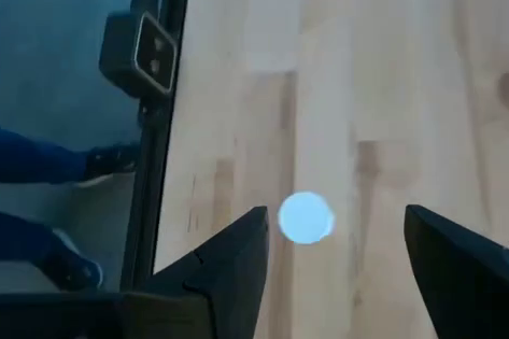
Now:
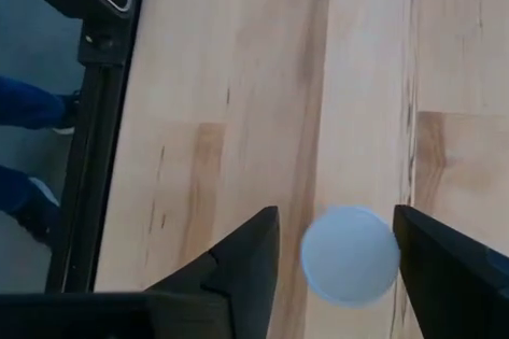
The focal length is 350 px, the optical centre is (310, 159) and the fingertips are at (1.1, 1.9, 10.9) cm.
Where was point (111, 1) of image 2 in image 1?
[161, 85]
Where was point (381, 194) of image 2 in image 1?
[338, 196]
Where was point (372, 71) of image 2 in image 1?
[327, 118]
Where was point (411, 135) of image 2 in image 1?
[354, 157]
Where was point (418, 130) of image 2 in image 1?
[358, 153]
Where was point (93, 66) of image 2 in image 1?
[147, 128]
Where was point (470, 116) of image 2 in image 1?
[391, 142]
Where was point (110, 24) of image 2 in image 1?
[157, 100]
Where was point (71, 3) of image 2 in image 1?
[134, 89]
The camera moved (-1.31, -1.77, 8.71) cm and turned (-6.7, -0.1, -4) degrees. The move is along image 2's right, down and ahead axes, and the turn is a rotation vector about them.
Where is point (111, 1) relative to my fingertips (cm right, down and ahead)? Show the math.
Same point in image 1: (161, 85)
Lens distortion: small
Corrected for the turn = (161, 85) rotated by (6.7, 0.1, 4) degrees = (164, 30)
Parallax in x = 164 - 111 = 53 px
Pixels from centre = 164 - 310 = -146 px
Depth = (focal length * move right - pixels from centre * move ahead) / parallax = (350 * (-1.31) - (-146) * 8.71) / 53 = (-458.5 - (-1271.66)) / 53 = 813.16 / 53 = 15.3 cm
Right of the camera = (x - centre x) * depth / focal length = (111 - 310) * 15.3 / 350 = -8.7 cm
Down from the camera = (y - centre y) * depth / focal length = (1 - 159) * 15.3 / 350 = -6.9 cm
From the fingertips = (right, down, depth) - fingertips = (-8.7, -6.9, 15.3) - (1.1, 1.9, 10.9) = (-9.8, -8.8, 4.4) cm
If I closed now, would that point be between the fingertips? no
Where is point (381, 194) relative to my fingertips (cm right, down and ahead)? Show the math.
Same point in image 1: (338, 196)
Lens distortion: small
Corrected for the turn = (338, 196) rotated by (6.7, 0.1, 4) degrees = (337, 157)
Parallax in x = 337 - 381 = -44 px
Pixels from centre = 337 - 310 = 27 px
Depth = (focal length * move right - pixels from centre * move ahead) / parallax = (350 * (-1.31) - 27 * 8.71) / (-44) = (-458.5 - 235.17) / (-44) = -693.67 / (-44) = 15.8 cm
Right of the camera = (x - centre x) * depth / focal length = (381 - 310) * 15.8 / 350 = 3.2 cm
Down from the camera = (y - centre y) * depth / focal length = (194 - 159) * 15.8 / 350 = 1.6 cm
From the fingertips = (right, down, depth) - fingertips = (3.2, 1.6, 15.8) - (1.1, 1.9, 10.9) = (2.1, -0.3, 4.9) cm
If I closed now, would that point be between the fingertips? no
